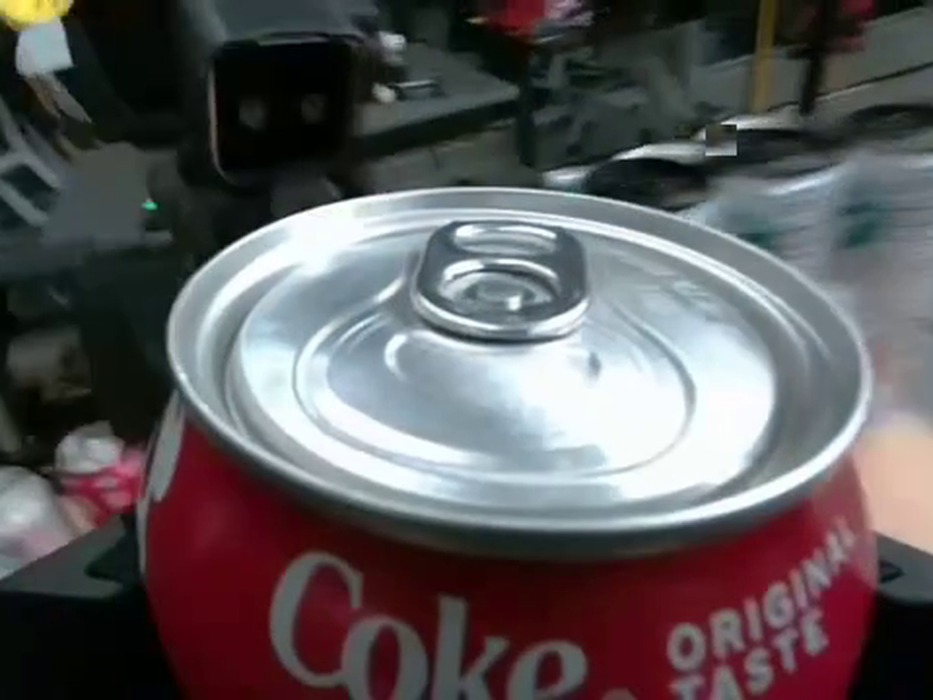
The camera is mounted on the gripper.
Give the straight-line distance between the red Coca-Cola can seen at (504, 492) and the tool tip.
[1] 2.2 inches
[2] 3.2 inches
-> [1]
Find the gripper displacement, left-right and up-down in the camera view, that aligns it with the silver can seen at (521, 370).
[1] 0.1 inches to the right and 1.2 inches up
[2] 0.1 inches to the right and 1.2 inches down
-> [1]
